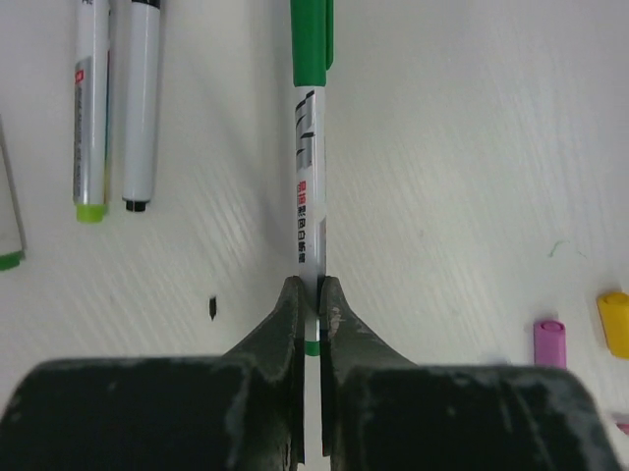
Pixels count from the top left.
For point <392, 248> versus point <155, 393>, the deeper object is point <392, 248>.
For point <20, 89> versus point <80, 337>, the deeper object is point <80, 337>.
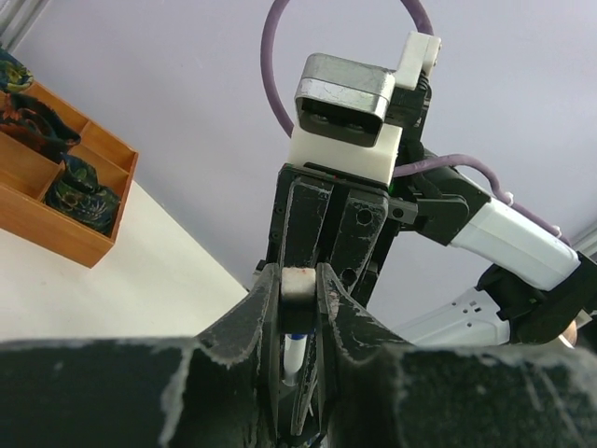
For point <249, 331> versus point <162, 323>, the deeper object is point <162, 323>.
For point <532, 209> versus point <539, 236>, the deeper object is point <532, 209>.
